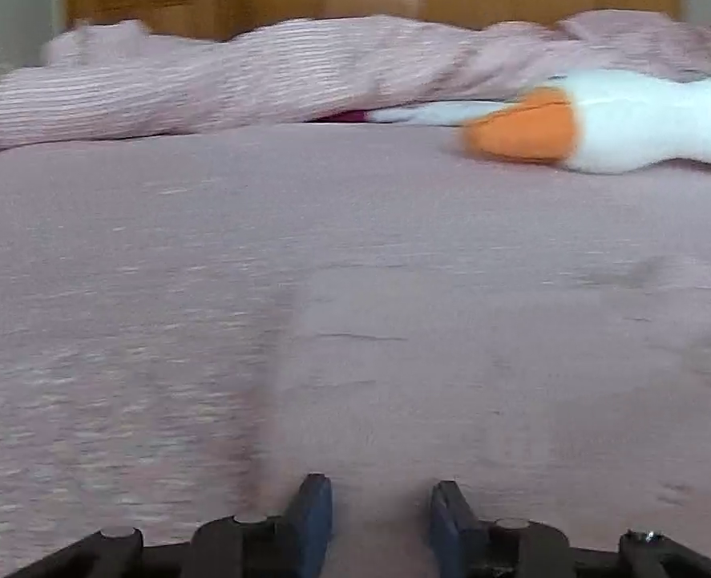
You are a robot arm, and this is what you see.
What's the range from the camera to pixel (523, 238)? Use mm. No need to be exact. Spell it out. Answer: Four hundred sixteen millimetres
Please estimate how far pixel (523, 238) lies from pixel (115, 171). Use mm. No need to be exact. Spell it out. Answer: Three hundred eighty-seven millimetres
Does pixel (115, 171) sit beyond the 1100 millimetres mark from the camera? Reply YES or NO. Answer: NO
Compute the depth of pixel (144, 313) in camera coordinates. Use mm. No need to be exact. Spell it out. Answer: Three hundred millimetres
What distance is pixel (10, 276) from the camera at? Use mm. No need to be exact. Spell it out. Answer: Three hundred forty-one millimetres
Is it pixel (297, 127) or pixel (236, 496) that's closer to the camera? Answer: Pixel (236, 496)
distance from camera to pixel (185, 25)? Use mm. No need to be exact. Spell it out. Answer: Two thousand eight hundred thirty-one millimetres
